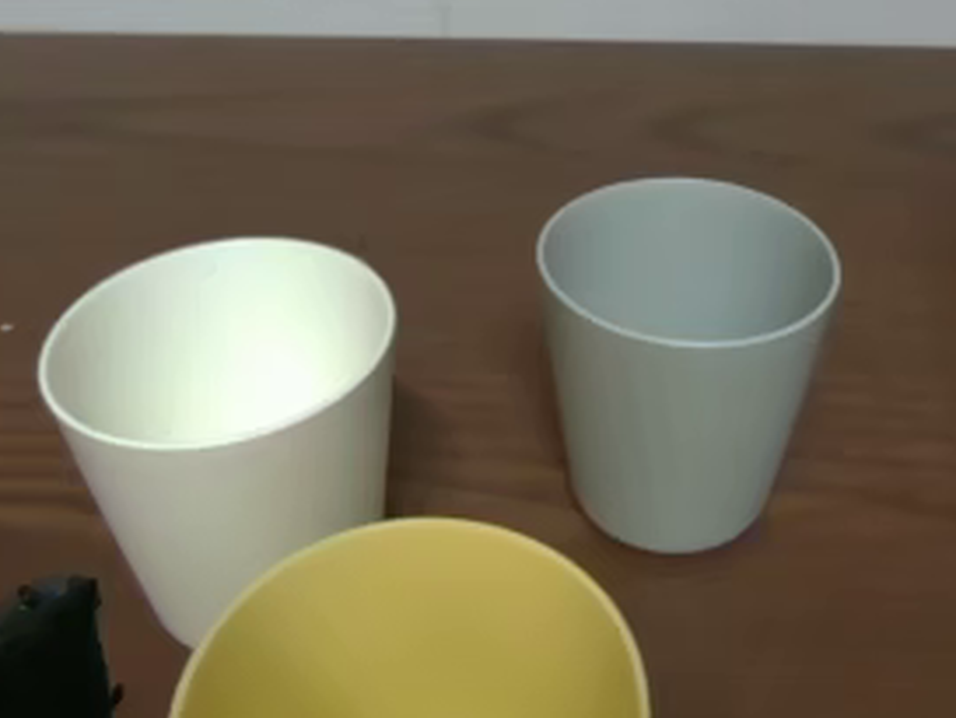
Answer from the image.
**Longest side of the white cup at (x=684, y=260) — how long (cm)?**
10 cm

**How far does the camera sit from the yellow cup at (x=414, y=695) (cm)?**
23 cm

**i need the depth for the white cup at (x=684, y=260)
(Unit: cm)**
33 cm

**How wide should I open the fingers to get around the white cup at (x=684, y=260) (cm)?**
6 cm

